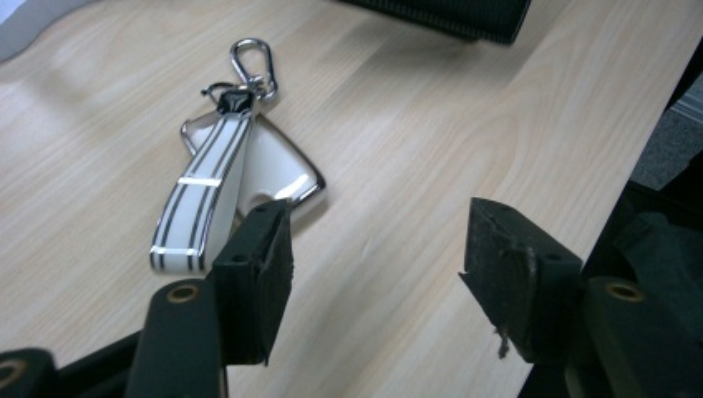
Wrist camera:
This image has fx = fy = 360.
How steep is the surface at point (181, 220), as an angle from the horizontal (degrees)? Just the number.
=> 6
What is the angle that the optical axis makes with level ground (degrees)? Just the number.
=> 64
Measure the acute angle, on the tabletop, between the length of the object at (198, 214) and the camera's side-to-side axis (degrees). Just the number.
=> 89
